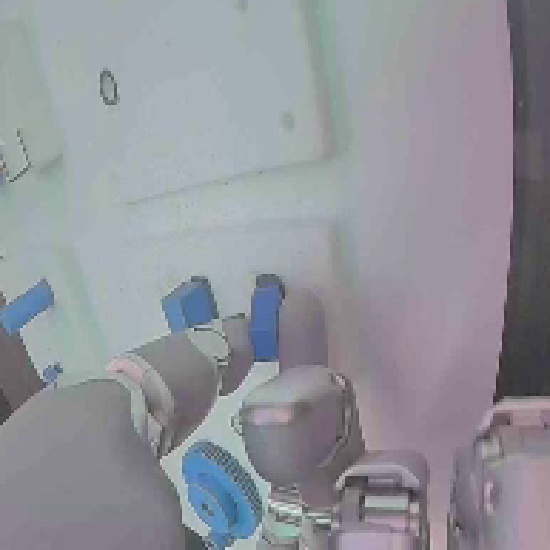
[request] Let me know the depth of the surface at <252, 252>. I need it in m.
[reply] 0.143 m
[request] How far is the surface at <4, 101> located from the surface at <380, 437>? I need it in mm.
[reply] 239 mm
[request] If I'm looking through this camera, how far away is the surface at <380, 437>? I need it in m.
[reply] 0.144 m
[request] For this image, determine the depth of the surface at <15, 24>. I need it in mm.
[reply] 176 mm
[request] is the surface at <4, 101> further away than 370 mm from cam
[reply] no
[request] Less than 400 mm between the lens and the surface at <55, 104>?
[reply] yes
